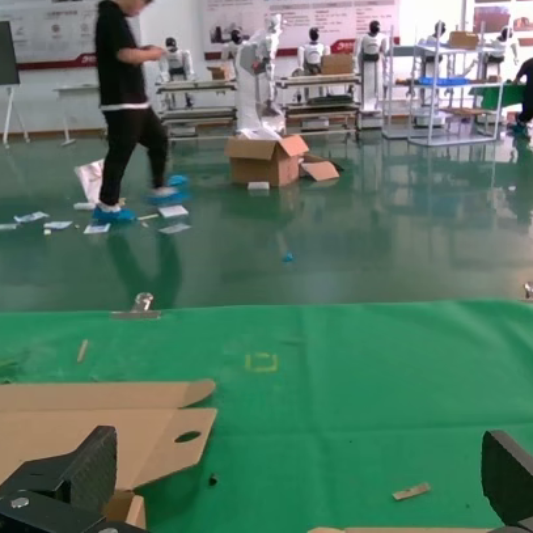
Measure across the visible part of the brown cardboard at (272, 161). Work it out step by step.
Real span ≈ 59.6 cm
Edges: (231, 161), (299, 161)
Span in the image = 299 - 231 = 68 px
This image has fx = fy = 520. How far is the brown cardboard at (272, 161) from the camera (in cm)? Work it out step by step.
Distance = focal length * real span / span in the image = 520 * 59.6 / 68 = 455.8 cm
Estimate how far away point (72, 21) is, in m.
6.85
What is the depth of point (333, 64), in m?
6.86
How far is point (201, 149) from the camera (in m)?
6.52
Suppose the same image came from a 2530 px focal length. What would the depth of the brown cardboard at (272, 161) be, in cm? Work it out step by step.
Distance = focal length * real span / span in the image = 2530 * 59.6 / 68 = 2217.5 cm
